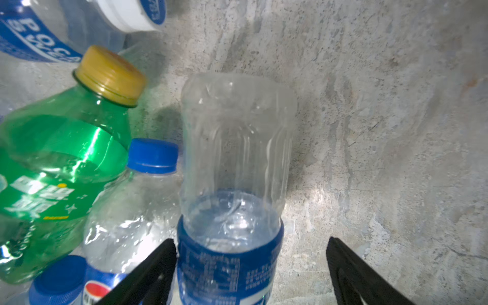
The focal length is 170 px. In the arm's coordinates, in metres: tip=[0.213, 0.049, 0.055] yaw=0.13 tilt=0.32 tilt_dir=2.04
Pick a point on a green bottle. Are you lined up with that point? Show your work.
Green bottle: at (65, 138)
Going straight down, the gripper lands at: (248, 248)
Gap right in the image ≈ -0.099 m
Gap up in the image ≈ 0.056 m
Image right, in the arm's axes = (cos(yaw), sin(yaw)) = (cos(0.13), sin(0.13)) = (0.992, 0.130)
Image up, in the arm's axes = (-sin(yaw), cos(yaw)) = (-0.130, 0.992)
Move = gap right × image right + gap up × image up = -0.099 × (0.992, 0.130) + 0.056 × (-0.130, 0.992) = (-0.105, 0.043) m
New position = tip + move = (0.213, 0.049) + (-0.105, 0.043) = (0.108, 0.092) m
Distance to move = √((-0.105)² + 0.043²) = 0.113 m
Lined up (within 0.02 m)? 0.113 ≥ 0.02, so no
